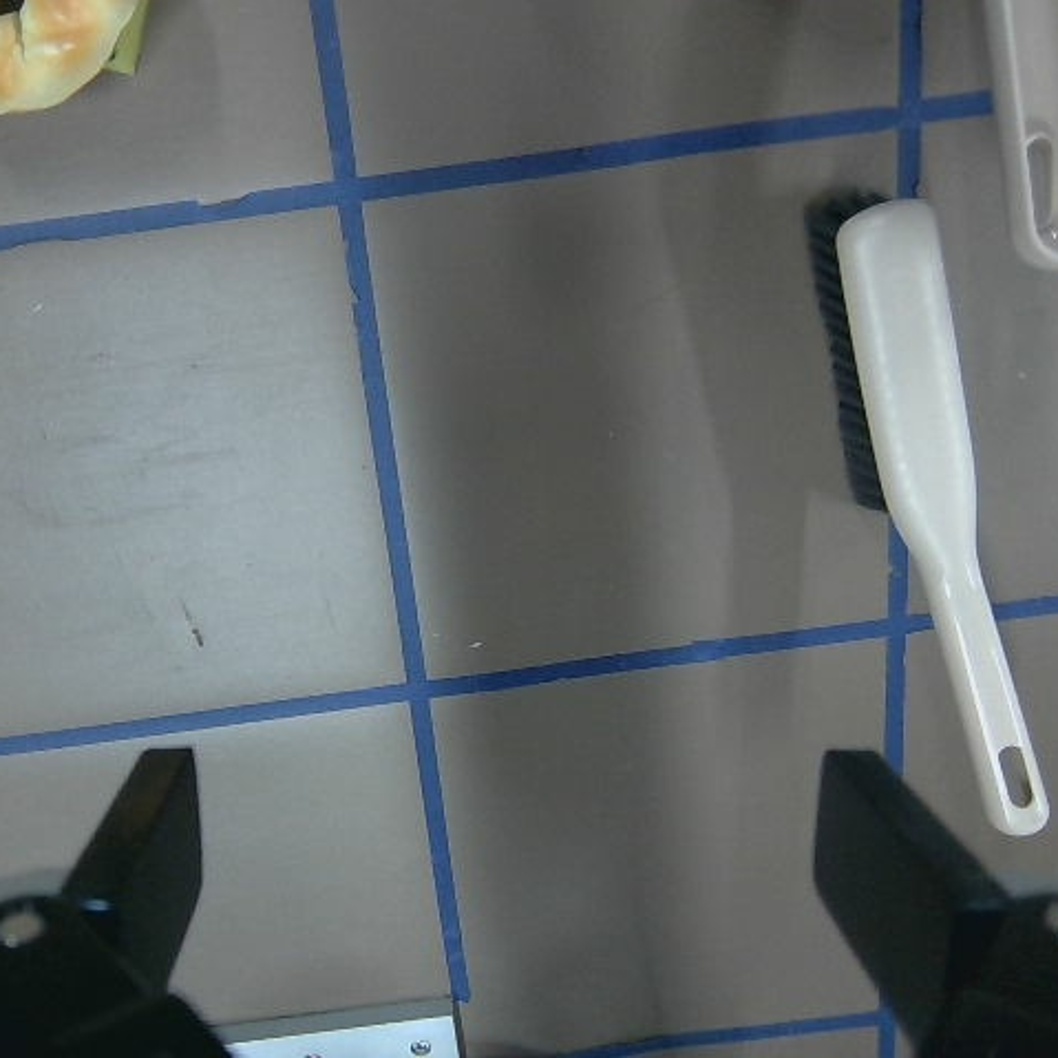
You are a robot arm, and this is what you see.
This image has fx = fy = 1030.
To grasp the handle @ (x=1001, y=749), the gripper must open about 0.9in.
